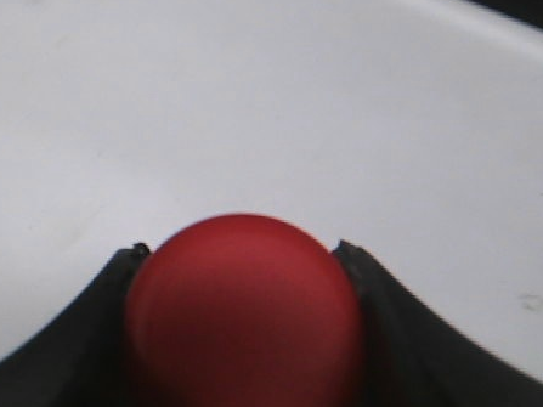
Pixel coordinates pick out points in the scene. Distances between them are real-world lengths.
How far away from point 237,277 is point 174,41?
15.1 cm

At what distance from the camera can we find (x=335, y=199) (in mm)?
221

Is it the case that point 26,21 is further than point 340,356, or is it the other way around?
point 26,21

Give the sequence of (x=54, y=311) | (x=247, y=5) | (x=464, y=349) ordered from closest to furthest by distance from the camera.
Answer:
(x=464, y=349) → (x=54, y=311) → (x=247, y=5)

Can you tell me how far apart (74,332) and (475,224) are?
177 mm

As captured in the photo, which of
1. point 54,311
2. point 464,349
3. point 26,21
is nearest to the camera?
point 464,349

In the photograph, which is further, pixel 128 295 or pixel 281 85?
pixel 281 85

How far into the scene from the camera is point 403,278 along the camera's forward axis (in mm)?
218

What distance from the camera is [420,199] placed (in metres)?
0.228

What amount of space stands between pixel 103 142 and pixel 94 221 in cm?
2.9

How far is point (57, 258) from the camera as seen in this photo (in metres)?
0.194

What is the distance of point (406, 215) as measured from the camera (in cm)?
22.5

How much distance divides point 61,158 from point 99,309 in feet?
0.399

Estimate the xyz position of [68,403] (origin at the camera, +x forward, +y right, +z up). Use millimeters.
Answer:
(70, -23, -23)

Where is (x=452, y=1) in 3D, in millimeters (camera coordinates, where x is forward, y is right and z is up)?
(255, 77, 86)

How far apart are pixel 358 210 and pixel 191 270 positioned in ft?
0.439

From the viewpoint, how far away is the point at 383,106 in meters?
0.235

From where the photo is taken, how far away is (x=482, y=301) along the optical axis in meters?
0.222

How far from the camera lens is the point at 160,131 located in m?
0.213

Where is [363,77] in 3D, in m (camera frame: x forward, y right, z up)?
(0.237, 0.037, 0.050)

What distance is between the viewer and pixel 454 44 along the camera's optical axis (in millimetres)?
249

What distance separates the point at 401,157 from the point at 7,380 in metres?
0.181

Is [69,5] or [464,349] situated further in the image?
[69,5]
